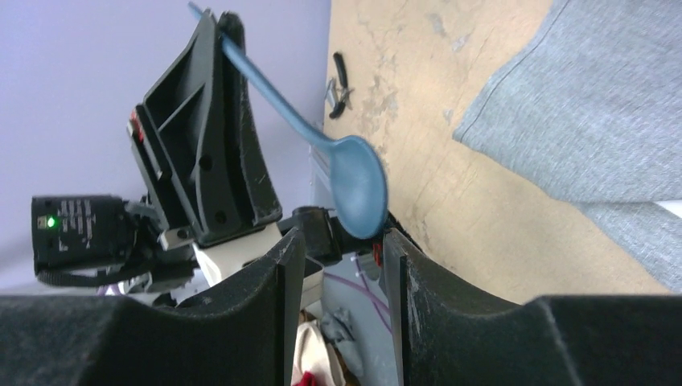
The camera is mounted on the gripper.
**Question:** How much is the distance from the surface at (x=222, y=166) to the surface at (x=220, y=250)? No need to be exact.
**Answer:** 0.05 metres

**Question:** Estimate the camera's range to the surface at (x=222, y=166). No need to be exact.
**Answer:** 0.21 metres

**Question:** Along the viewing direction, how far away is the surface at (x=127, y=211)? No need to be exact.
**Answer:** 0.26 metres

